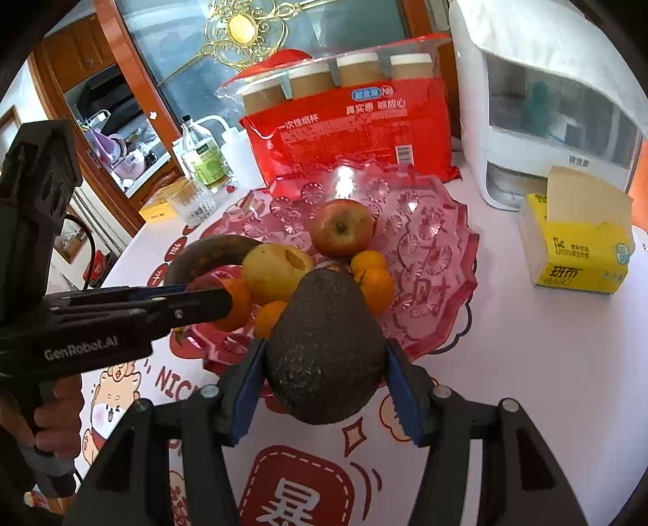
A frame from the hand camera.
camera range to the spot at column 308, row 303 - 4.5 inches.
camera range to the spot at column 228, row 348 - 7.1 inches.
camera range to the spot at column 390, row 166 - 9.9 inches.
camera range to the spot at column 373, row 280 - 7.5 inches.
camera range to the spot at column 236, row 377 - 3.4 inches.
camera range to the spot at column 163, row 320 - 3.7 inches.
